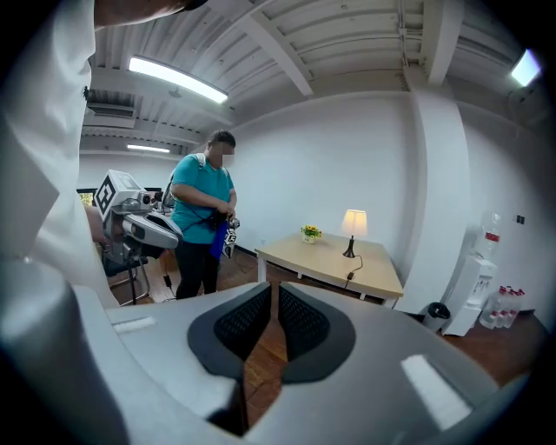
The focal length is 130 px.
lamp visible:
Yes.
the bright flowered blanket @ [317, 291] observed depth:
Not in this picture.
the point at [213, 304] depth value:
7 centimeters.
